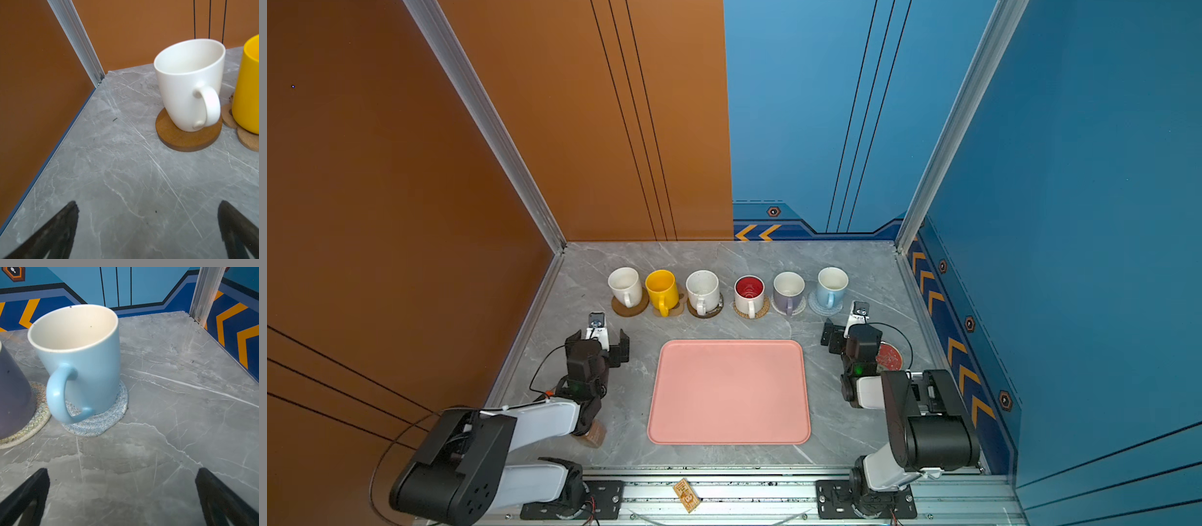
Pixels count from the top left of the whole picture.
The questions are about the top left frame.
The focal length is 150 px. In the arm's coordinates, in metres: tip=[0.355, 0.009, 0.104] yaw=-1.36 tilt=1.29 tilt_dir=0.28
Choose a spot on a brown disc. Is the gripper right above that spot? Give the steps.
Brown disc: at (183, 139)
Where the gripper would land: (166, 243)
Error right in the image ≈ 0.040 m
Error up in the image ≈ 0.117 m
Image right, in the arm's axes = (cos(yaw), sin(yaw)) = (cos(-1.36), sin(-1.36)) = (0.209, -0.978)
Image up, in the arm's axes = (-sin(yaw), cos(yaw)) = (0.978, 0.209)
Move = error right × image right + error up × image up = 0.040 × (0.209, -0.978) + 0.117 × (0.978, 0.209) = (0.123, -0.015) m
Target = tip + move = (0.355, 0.009) + (0.123, -0.015) = (0.478, -0.006) m
Distance to move = √(0.123² + (-0.015)²) = 0.124 m
Lined up (within 0.02 m)? 0.124 ≥ 0.02, so no
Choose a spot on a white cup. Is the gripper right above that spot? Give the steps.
White cup: at (188, 85)
Where the gripper would land: (166, 243)
Error right in the image ≈ 0.049 m
Error up in the image ≈ 0.108 m
Image right, in the arm's axes = (cos(yaw), sin(yaw)) = (cos(-1.36), sin(-1.36)) = (0.209, -0.978)
Image up, in the arm's axes = (-sin(yaw), cos(yaw)) = (0.978, 0.209)
Move = error right × image right + error up × image up = 0.049 × (0.209, -0.978) + 0.108 × (0.978, 0.209) = (0.116, -0.025) m
Target = tip + move = (0.355, 0.009) + (0.116, -0.025) = (0.471, -0.016) m
Distance to move = √(0.116² + (-0.025)²) = 0.119 m
Lined up (within 0.02 m)? 0.119 ≥ 0.02, so no
